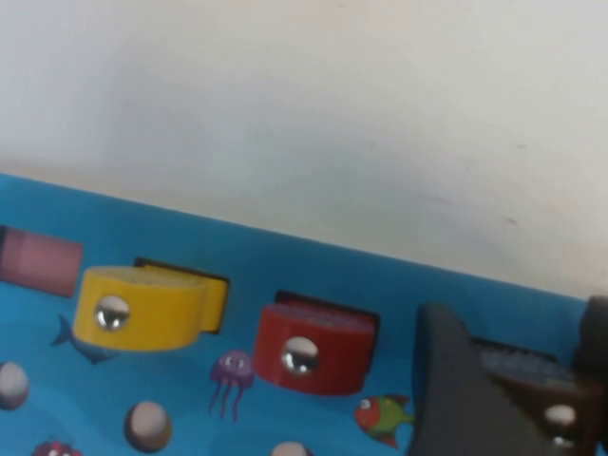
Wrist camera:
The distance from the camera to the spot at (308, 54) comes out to 15 centimeters.
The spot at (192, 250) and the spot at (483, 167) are 7 centimeters apart.
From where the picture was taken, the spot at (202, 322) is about 14 centimeters away.
